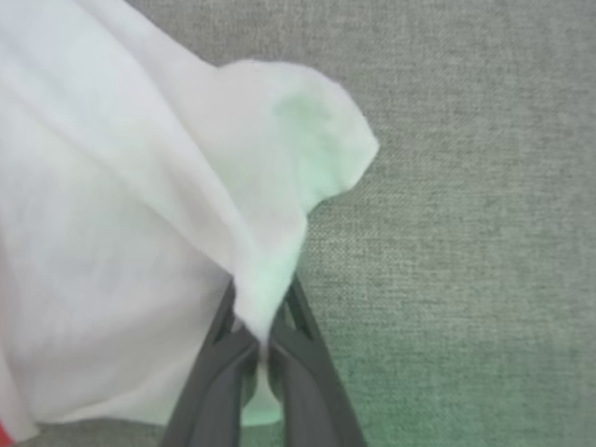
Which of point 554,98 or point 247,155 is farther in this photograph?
point 554,98

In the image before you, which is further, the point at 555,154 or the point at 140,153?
the point at 555,154

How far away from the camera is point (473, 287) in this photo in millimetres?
106

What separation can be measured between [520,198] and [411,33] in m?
0.052

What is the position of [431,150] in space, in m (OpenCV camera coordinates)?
(0.034, -0.018, 0.109)

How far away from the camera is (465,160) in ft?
0.361

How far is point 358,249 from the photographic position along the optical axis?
0.336 ft

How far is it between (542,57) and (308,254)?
0.284 ft

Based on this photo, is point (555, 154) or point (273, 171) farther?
point (555, 154)

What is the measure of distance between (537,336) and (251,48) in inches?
3.94

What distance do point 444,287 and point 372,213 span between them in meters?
0.024

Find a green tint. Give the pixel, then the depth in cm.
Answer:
(441, 407), 10.3 cm

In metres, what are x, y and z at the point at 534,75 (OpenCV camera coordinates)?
(0.064, -0.041, 0.118)

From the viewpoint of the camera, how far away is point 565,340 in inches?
4.27

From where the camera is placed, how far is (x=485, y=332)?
0.345 feet

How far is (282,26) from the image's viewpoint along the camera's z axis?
4.29 inches

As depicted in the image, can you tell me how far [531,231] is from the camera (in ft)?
0.362

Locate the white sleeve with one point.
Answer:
[92, 179]

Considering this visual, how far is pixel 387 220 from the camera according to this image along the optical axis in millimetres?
104
